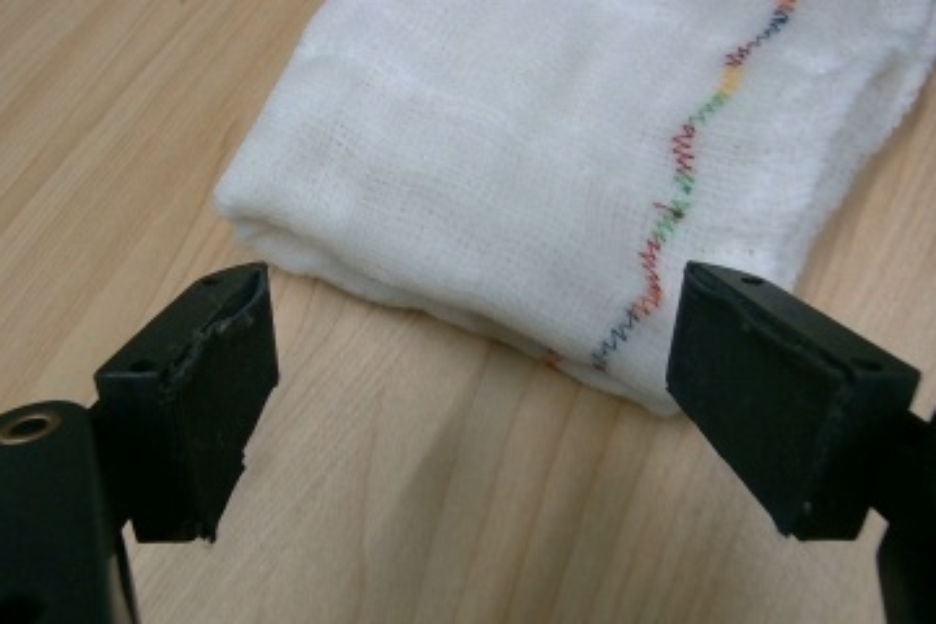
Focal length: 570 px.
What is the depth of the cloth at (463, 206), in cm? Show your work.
True span ≈ 14.7 cm
Opposite edges: (219, 206), (833, 206)
Apparent span = 833 − 219 = 614 px
Distance = focal length × true span ÷ apparent span = 570 × 14.7 ÷ 614 = 13.6 cm
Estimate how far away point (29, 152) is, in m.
0.205
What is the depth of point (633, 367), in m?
0.118
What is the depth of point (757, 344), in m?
0.078
